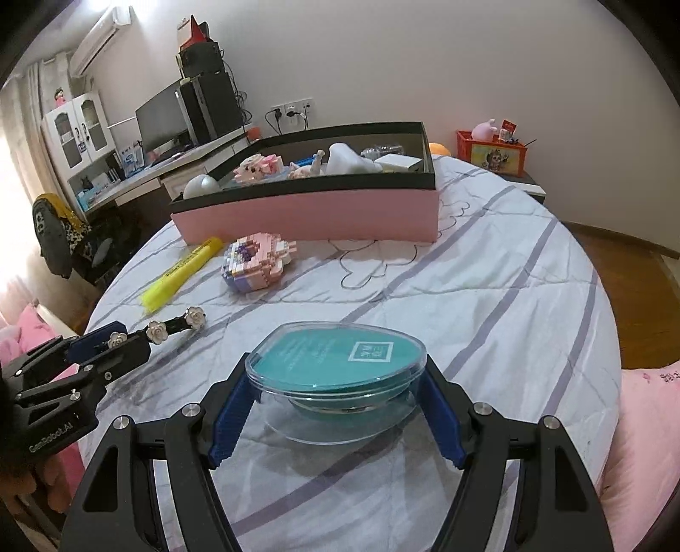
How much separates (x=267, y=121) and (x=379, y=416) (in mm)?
1556

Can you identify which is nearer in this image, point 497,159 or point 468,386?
point 468,386

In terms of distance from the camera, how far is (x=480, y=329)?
131 millimetres

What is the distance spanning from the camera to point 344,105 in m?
1.095

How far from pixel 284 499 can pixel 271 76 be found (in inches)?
62.01

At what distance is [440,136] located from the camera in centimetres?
109.7

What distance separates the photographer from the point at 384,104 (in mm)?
1049

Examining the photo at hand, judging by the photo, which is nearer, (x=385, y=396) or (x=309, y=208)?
(x=385, y=396)

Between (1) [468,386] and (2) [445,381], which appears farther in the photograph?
(1) [468,386]

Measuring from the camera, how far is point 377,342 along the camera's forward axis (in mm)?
103

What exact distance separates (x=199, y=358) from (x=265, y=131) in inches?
58.88

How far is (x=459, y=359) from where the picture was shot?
122 mm

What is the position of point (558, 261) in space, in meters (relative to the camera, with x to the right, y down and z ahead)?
(0.178, -0.023, 0.151)

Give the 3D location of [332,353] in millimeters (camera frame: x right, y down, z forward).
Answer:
(-1, 24, 98)

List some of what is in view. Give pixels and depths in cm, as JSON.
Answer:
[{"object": "teal insert", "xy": [335, 361], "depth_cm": 9.5}, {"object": "striped quilt", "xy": [488, 289], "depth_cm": 15.0}]

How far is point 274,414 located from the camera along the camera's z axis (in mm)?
109

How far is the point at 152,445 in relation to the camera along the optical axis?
0.056m

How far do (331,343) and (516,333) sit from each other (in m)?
0.107
